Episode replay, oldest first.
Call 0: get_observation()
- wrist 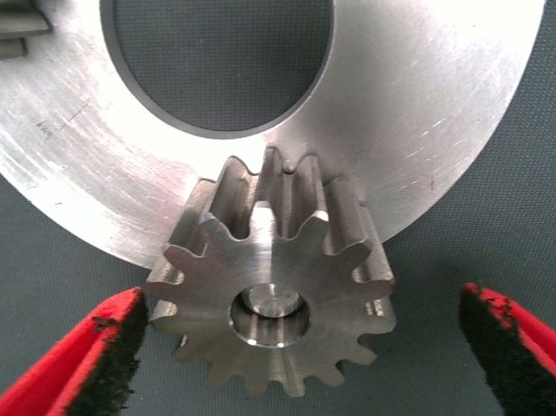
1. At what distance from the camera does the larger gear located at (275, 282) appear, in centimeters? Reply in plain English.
Along the camera's viewing axis, the larger gear located at (275, 282) is 7.6 cm out.
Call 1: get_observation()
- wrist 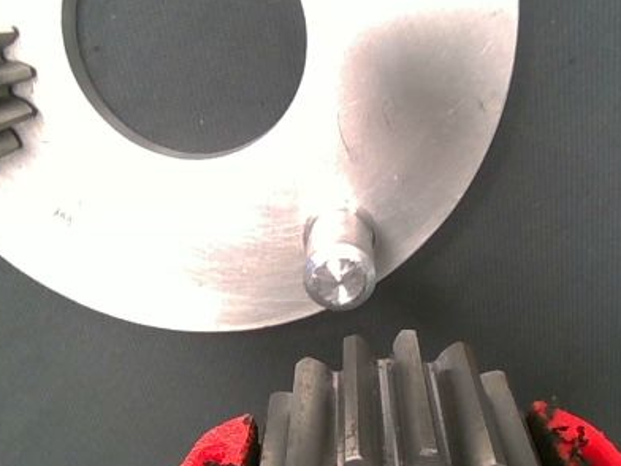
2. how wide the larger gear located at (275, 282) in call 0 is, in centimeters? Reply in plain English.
To fit around the larger gear located at (275, 282) in call 0, the fingers should spread 5.0 cm.
